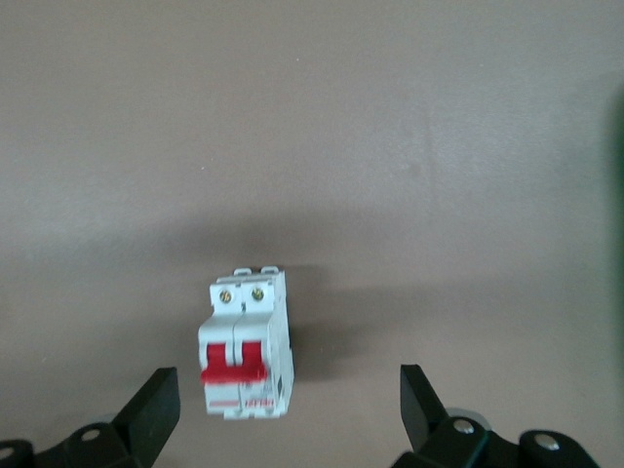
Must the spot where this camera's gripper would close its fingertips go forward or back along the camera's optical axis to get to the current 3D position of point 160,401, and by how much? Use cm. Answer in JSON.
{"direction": "back", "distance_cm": 3.2}

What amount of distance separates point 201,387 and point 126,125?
0.18 m

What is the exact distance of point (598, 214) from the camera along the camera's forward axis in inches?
9.06

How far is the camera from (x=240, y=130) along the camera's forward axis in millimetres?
238

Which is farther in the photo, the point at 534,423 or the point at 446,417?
the point at 534,423

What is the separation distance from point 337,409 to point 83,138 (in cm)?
24.6

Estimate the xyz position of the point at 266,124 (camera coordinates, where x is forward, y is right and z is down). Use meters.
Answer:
(0.237, -0.030, -0.070)

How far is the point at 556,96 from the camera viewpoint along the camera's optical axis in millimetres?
225

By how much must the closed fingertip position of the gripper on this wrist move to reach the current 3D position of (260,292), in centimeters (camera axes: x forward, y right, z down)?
(4.2, -1.8, -2.8)

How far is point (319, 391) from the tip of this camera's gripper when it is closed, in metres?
0.10

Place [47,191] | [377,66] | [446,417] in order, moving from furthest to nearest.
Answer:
[47,191] → [377,66] → [446,417]

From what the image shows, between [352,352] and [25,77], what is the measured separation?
278 millimetres

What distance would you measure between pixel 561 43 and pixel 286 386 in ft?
0.85

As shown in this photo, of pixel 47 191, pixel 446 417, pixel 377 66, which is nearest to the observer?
pixel 446 417

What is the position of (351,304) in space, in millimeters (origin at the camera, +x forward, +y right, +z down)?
(245, 24, 45)

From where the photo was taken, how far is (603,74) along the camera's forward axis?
22.2cm

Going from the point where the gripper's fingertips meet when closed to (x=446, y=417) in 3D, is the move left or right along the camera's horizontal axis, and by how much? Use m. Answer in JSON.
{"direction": "right", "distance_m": 0.050}

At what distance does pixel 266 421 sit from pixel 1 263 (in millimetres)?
212

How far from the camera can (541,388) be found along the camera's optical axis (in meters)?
0.24

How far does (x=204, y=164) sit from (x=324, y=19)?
0.381ft

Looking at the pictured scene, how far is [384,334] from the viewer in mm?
246

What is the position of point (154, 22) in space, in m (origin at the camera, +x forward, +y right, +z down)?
(0.235, -0.100, -0.134)

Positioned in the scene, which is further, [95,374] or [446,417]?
[95,374]

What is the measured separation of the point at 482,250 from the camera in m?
0.24

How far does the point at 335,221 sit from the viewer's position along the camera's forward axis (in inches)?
9.46

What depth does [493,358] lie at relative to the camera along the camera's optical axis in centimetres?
24.3
